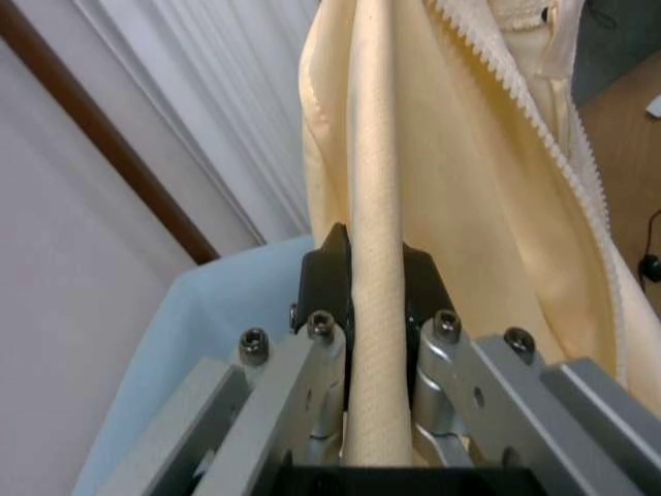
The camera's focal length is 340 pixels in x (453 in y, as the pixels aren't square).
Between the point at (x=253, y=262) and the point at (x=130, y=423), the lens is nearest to the point at (x=130, y=423).
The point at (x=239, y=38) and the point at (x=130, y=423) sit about 79.2 centimetres from each other.
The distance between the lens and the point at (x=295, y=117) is 107.7 centimetres.
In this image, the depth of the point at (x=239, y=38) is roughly 95.4 centimetres.
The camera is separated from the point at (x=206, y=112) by 103.1 centimetres.
